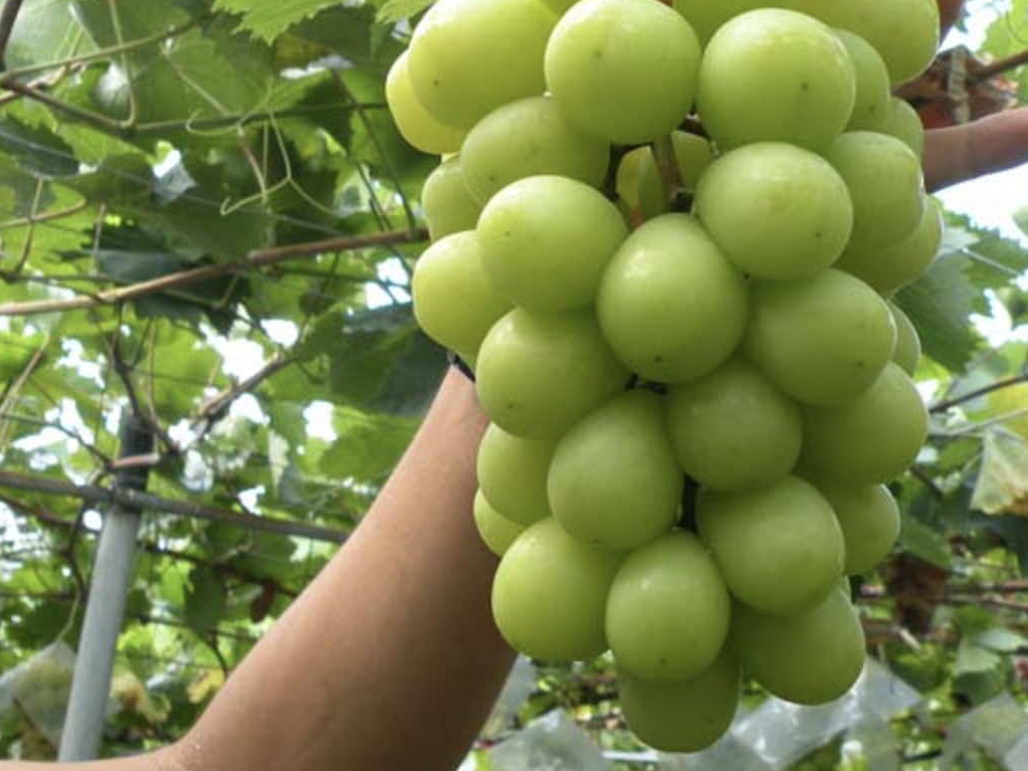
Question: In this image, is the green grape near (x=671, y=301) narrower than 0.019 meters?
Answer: no

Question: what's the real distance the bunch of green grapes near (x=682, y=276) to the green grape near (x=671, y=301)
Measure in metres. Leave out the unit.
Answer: 0.006

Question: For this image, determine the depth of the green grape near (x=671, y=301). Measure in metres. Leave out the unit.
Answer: 0.454

